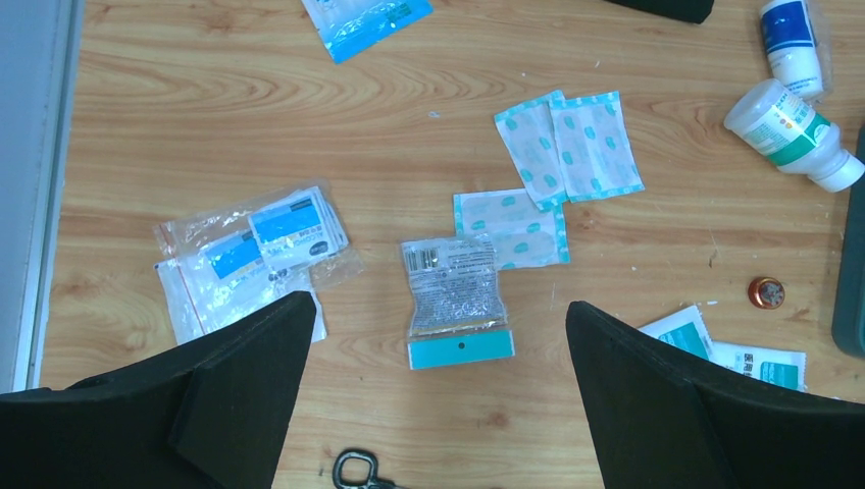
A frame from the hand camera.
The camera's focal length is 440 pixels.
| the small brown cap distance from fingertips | 33 cm |
